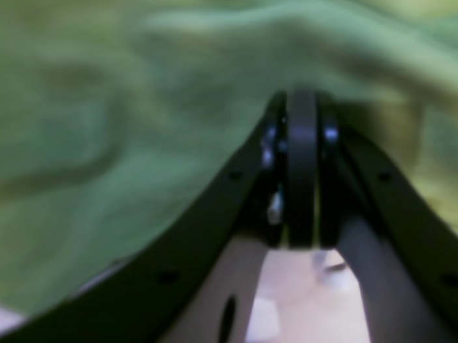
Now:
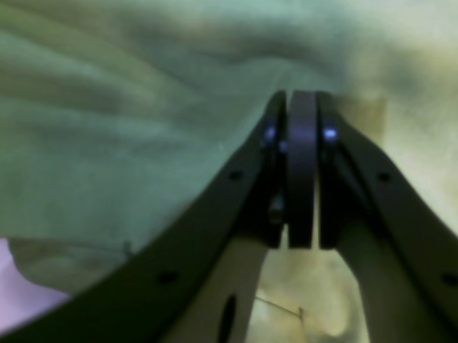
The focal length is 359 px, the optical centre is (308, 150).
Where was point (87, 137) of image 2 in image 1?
hidden
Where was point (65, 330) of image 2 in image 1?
on the gripper
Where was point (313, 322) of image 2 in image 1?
out of view
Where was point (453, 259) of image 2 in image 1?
on the gripper
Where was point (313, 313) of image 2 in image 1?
out of view
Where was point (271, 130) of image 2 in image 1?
on the gripper
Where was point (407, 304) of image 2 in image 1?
on the gripper
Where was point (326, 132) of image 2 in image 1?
on the gripper
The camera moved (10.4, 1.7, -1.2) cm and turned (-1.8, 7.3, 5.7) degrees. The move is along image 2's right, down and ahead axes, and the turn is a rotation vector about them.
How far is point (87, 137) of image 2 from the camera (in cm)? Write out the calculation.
In image 1: hidden, so can't triangulate
Depth ≈ 14.4 cm
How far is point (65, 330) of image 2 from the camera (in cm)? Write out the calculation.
In image 1: it moves with the camera, so can't triangulate
Depth ≈ 4.7 cm
